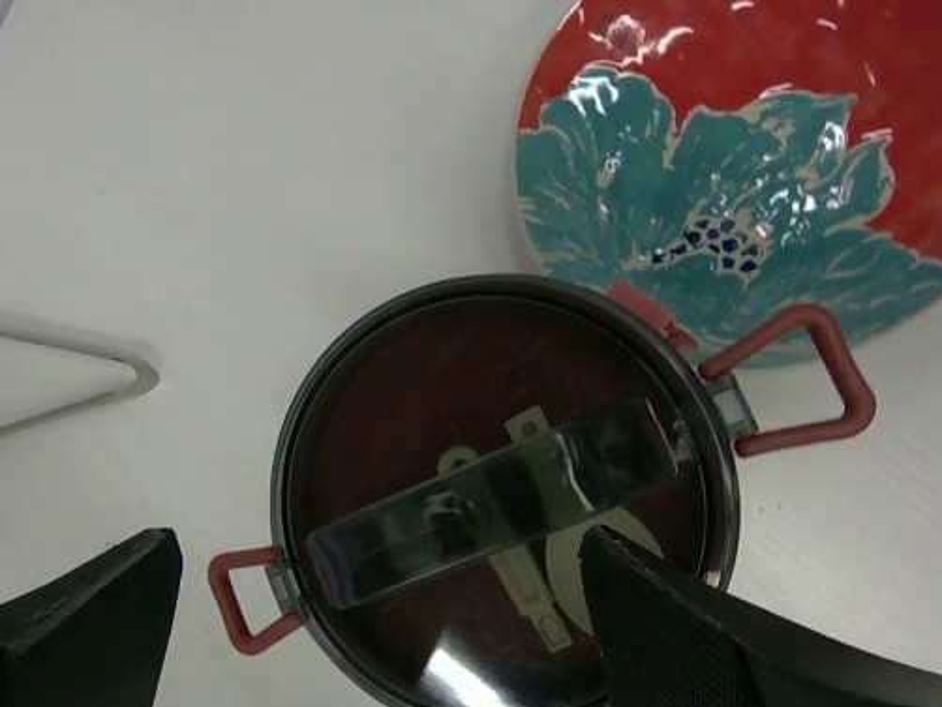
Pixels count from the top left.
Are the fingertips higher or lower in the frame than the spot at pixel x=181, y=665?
Higher.
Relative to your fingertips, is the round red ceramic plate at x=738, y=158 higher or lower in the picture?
Higher.
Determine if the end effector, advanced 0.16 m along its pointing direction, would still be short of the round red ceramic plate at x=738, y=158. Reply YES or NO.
YES.
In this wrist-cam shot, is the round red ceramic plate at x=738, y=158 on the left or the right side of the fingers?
right
